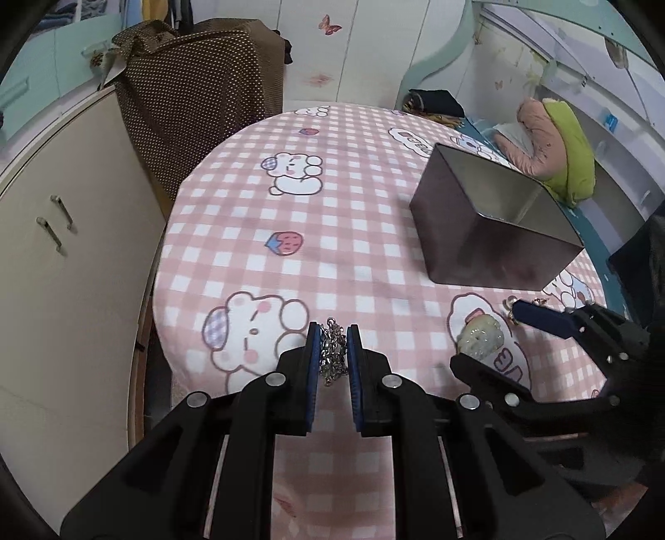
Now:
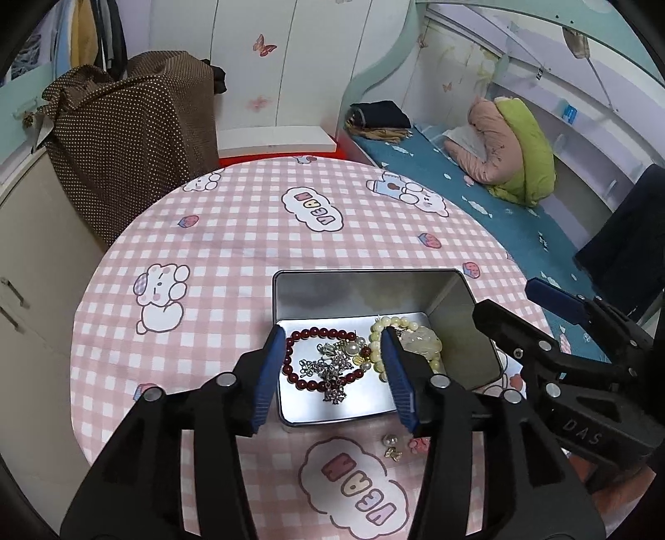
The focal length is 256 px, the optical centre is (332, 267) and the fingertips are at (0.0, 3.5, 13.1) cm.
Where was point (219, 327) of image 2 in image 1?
[361, 197]
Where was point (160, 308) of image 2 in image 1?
[296, 180]
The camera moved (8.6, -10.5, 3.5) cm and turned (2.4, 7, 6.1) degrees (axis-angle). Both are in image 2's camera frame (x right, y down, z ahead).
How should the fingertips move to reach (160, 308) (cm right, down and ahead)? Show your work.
In image 1: (296, 180)
Lens distortion: too large to triangulate
Depth ≈ 19.1 cm
Right of the camera ≈ -15.7 cm
Down from the camera ≈ 3.8 cm
Offset = (right, down, depth) − fingertips = (-15.7, 3.8, 19.1) − (0.0, 3.5, 13.1) = (-15.7, 0.3, 6.0) cm
Between the fingers? no
